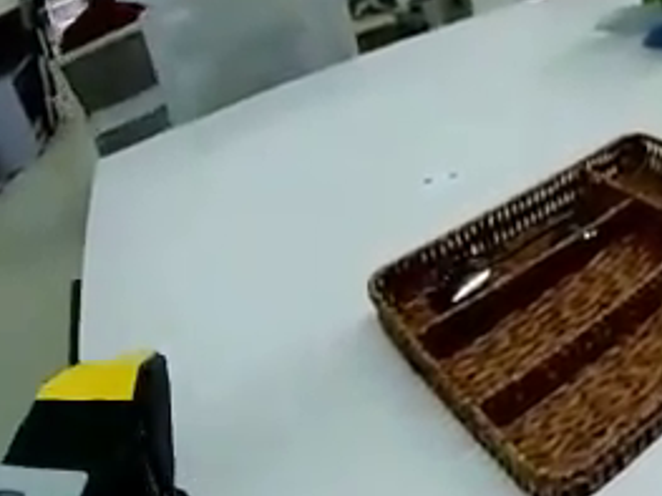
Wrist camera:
**Range to the surface at [633, 28]? Measure in centimeters.**
88.6 cm.

**So which is further, the surface at [351, 215] or the surface at [195, 137]?**
The surface at [195, 137].

**How far off is the surface at [547, 23] from whoever took this picture? Measure in centimeters.**
103.6 cm.

